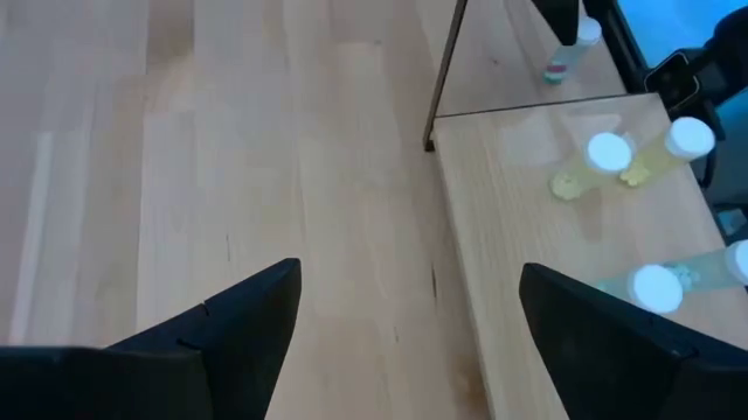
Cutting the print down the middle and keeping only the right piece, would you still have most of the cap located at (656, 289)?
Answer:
yes
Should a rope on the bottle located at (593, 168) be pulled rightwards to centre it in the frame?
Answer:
no
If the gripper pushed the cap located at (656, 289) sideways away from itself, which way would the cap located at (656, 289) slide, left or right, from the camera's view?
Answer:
right
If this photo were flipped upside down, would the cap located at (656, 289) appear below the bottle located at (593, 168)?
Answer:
no
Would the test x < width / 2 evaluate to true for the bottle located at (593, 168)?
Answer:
no
